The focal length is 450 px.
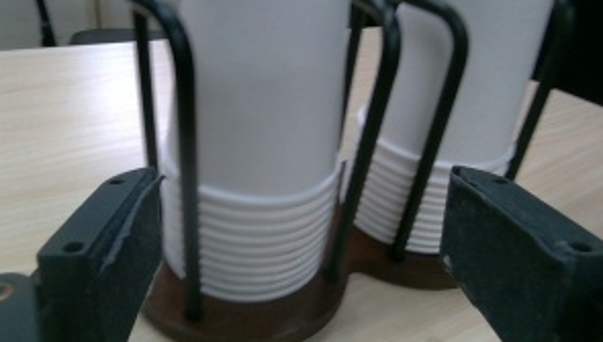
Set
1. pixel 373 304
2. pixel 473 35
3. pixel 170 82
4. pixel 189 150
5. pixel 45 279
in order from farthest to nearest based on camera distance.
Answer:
pixel 170 82, pixel 373 304, pixel 473 35, pixel 189 150, pixel 45 279

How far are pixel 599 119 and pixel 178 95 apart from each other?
1.542 feet

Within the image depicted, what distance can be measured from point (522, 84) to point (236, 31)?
0.13 meters

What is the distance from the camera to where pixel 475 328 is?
0.690ft

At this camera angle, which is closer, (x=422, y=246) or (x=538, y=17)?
(x=538, y=17)

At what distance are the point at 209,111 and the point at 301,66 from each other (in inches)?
1.32

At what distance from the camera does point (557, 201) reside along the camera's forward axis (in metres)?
0.32

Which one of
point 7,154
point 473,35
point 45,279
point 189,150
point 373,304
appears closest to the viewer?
point 45,279

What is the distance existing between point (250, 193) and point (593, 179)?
0.30 metres

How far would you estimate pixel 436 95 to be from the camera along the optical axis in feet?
0.63

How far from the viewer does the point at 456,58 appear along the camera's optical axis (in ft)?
0.56

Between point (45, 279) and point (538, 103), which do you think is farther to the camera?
point (538, 103)

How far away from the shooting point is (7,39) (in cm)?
132.6

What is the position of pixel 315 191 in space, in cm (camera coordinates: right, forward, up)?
(0.5, 17.1, -0.8)

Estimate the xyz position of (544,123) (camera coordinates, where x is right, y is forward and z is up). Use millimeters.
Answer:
(225, 435, 44)

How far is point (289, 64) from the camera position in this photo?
0.14 meters

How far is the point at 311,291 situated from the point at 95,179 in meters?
0.15

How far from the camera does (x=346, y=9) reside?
150 mm

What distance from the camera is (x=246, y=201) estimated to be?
0.518 feet

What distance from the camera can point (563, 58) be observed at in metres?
0.21

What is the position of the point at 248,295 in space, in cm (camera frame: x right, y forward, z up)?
(-2.3, 18.5, -5.2)

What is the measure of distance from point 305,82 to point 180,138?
45 millimetres

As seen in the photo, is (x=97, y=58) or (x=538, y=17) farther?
(x=97, y=58)
